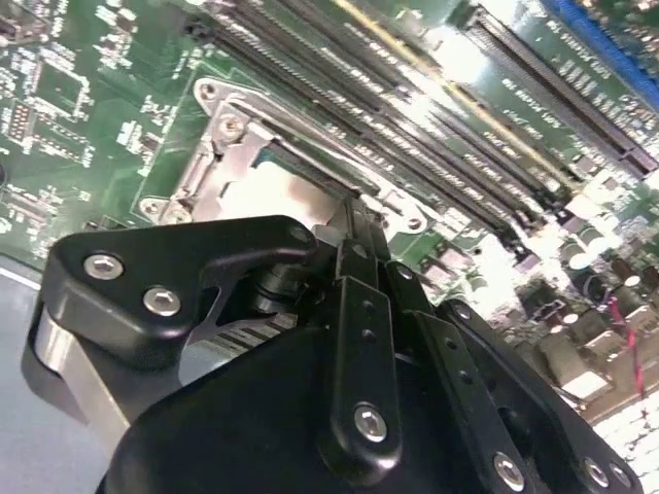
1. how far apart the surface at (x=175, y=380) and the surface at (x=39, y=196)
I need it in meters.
0.15 m.
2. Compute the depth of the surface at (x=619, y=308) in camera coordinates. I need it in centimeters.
18 cm.
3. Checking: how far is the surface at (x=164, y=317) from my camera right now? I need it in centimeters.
7 cm.
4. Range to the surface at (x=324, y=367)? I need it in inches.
3 in.
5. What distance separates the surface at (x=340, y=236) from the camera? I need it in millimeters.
134 mm.
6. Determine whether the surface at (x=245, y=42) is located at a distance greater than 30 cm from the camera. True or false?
False.
